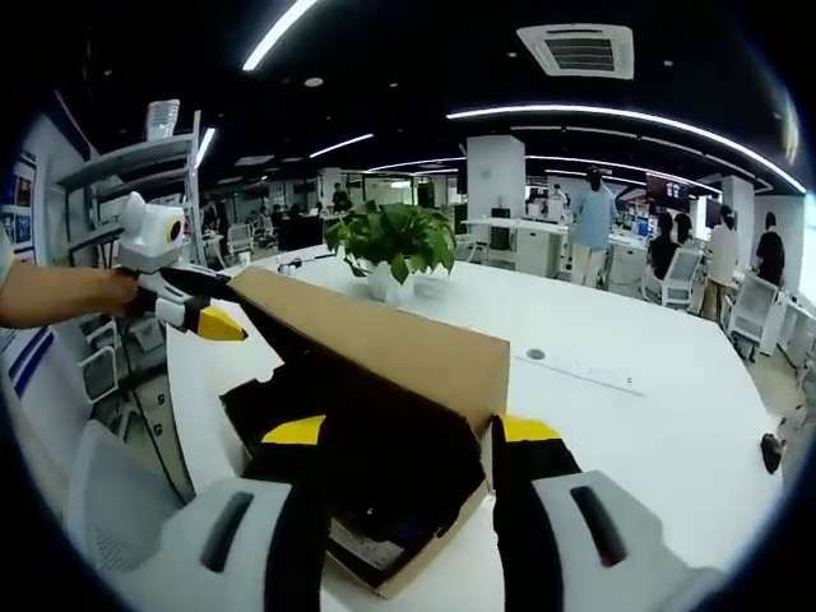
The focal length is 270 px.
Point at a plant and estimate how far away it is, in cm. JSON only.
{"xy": [406, 236], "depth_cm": 67.6}
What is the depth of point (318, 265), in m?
1.259
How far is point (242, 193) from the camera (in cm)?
523.3
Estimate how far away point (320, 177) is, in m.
5.651
